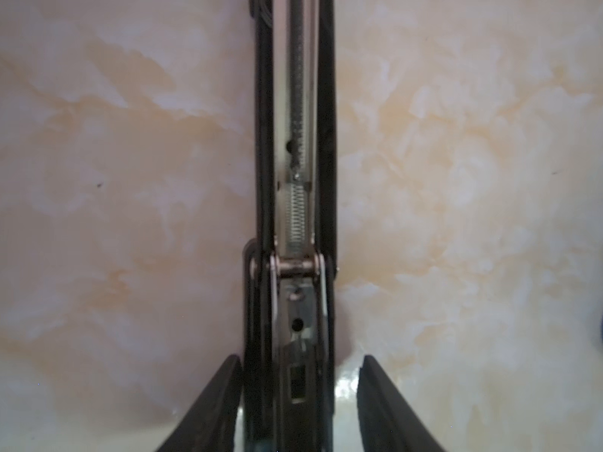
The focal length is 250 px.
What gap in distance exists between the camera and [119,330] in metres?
0.091

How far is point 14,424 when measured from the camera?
8.8cm

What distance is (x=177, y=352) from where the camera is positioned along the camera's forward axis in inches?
3.73

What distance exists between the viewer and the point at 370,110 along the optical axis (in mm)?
101

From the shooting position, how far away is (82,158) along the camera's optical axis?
0.283ft

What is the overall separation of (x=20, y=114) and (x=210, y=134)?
6.1 cm

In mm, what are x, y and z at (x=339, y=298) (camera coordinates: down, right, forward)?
(28, 15, 103)

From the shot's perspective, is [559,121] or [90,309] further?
[559,121]

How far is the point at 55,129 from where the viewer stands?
8.5 cm

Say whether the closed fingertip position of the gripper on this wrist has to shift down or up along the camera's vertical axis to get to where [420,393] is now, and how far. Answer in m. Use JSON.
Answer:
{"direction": "down", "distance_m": 0.018}

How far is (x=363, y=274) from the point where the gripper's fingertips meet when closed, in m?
0.043

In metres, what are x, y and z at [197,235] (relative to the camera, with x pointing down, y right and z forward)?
(0.003, -0.038, 0.094)

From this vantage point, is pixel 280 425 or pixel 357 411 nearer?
pixel 280 425

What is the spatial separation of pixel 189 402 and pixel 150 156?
0.087m

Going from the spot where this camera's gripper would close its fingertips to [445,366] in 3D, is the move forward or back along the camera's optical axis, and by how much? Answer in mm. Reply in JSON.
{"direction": "forward", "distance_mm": 18}

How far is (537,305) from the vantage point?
0.390 feet

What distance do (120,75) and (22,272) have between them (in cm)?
7.1

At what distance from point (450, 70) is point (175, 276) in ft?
0.440

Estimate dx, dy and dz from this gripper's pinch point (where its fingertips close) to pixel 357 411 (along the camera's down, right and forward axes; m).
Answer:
(0.023, 0.025, 0.013)

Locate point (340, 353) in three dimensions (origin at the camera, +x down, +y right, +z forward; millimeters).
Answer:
(49, 16, 105)

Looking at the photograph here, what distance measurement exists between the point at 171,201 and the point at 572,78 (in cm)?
18.0

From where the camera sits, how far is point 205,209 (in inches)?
3.68

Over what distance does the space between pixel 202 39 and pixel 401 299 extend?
121 mm

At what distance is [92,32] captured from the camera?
8.5 centimetres
